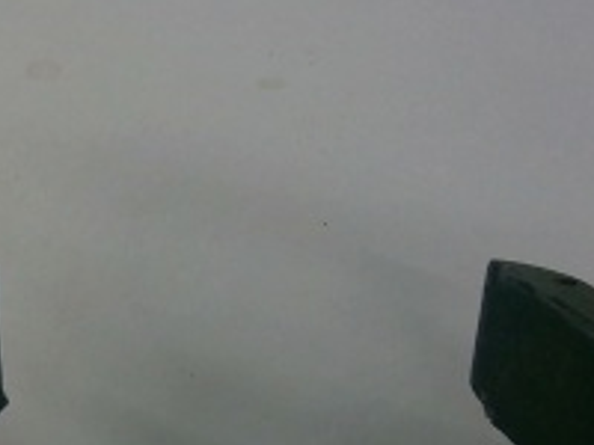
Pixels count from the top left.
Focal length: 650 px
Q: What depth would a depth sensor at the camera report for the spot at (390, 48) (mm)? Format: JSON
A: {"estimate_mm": 175}
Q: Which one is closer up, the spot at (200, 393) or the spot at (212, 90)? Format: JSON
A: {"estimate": "spot at (200, 393)"}
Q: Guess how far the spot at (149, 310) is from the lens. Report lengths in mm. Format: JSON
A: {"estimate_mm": 134}
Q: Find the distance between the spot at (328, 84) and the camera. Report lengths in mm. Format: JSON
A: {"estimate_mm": 168}
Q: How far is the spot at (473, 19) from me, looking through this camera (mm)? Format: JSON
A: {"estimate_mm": 182}
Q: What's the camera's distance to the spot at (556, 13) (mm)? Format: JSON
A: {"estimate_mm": 185}
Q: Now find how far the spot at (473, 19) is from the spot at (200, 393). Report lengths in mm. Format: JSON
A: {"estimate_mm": 122}
